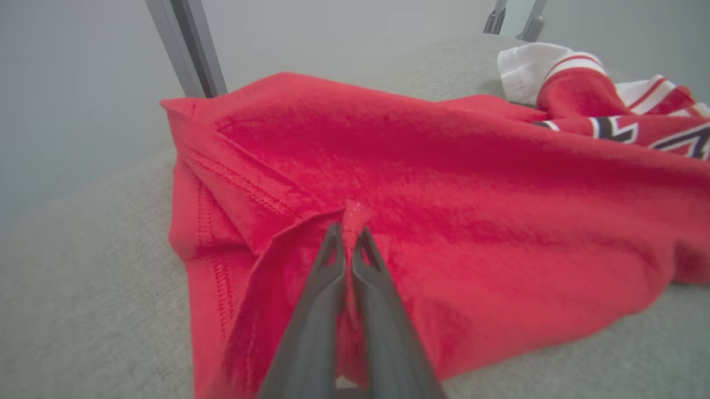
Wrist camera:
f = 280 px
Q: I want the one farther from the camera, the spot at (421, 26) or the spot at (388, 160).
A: spot at (421, 26)
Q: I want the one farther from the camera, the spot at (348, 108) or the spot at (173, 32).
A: spot at (173, 32)
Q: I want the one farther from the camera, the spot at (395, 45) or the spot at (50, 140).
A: spot at (395, 45)
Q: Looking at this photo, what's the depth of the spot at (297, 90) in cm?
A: 11.7
